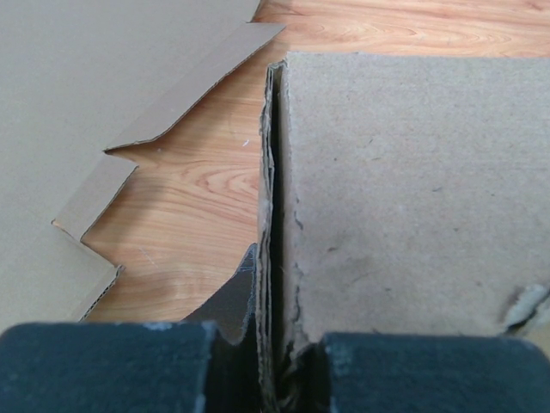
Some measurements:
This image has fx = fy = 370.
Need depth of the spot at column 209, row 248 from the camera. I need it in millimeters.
242

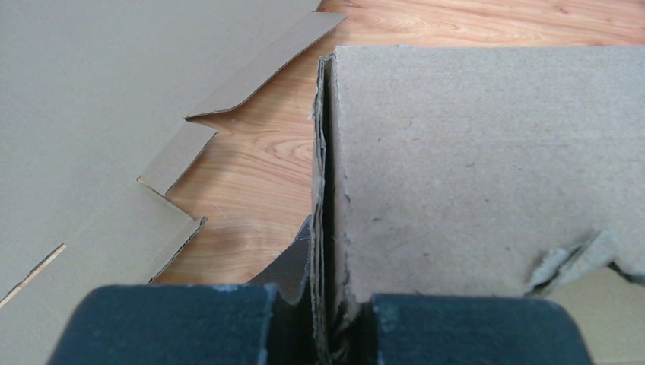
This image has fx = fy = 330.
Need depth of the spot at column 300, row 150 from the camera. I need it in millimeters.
268

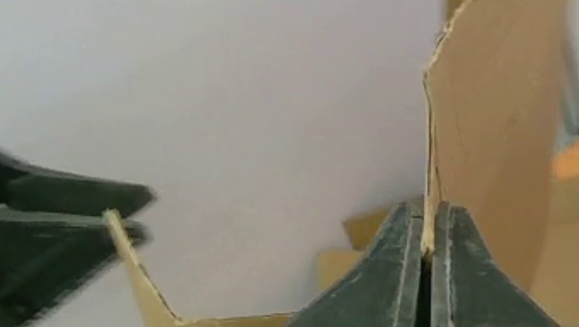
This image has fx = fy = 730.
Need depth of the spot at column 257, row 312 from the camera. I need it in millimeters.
975

